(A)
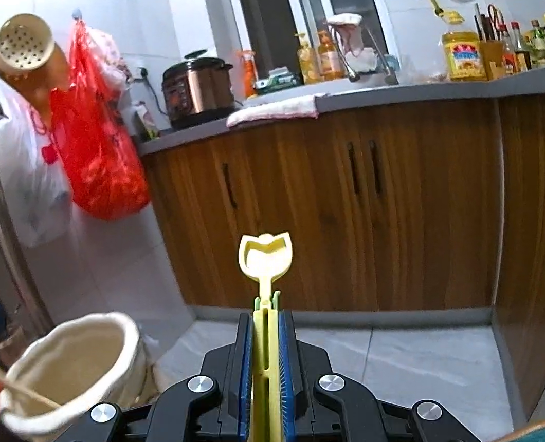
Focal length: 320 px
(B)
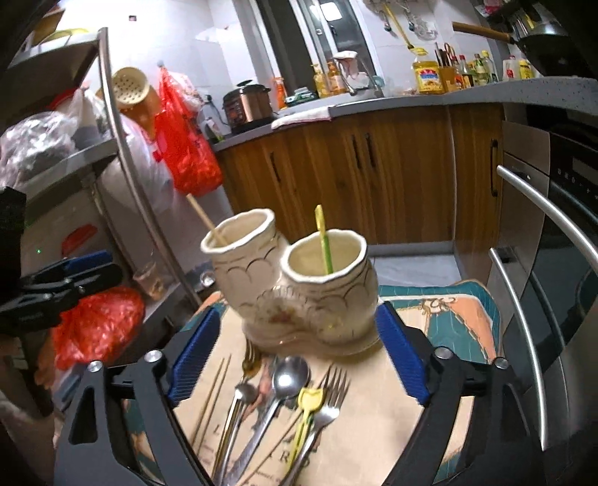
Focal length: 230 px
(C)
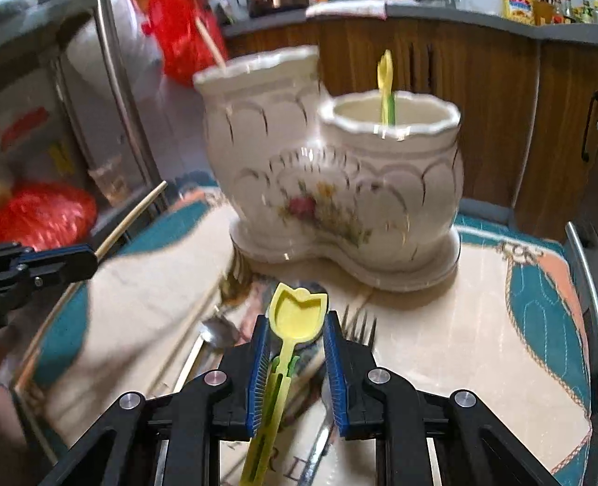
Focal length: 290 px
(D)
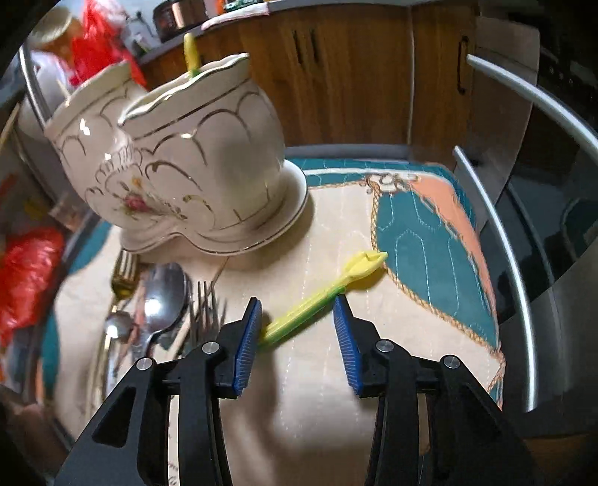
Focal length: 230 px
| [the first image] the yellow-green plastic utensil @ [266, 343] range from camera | 0.113 metres |
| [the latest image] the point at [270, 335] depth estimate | 0.115 metres |
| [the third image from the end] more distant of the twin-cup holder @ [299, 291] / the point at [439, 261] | the point at [439, 261] |
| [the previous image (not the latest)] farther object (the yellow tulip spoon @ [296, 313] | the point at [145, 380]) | the point at [145, 380] |
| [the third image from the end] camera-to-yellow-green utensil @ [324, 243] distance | 0.235 metres |
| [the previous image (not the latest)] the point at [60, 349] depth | 0.180 metres |
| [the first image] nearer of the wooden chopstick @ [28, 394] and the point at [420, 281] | the wooden chopstick @ [28, 394] |
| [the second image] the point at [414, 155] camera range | 0.838 metres |
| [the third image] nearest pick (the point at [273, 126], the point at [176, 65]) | the point at [273, 126] |
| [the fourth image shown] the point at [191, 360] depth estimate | 0.067 metres |
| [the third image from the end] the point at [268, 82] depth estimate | 1.360 metres |
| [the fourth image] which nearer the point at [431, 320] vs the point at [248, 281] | the point at [431, 320] |
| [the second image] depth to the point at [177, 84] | 0.780 metres |
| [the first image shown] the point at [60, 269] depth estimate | 0.765 metres |
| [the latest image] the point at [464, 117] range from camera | 0.354 metres |
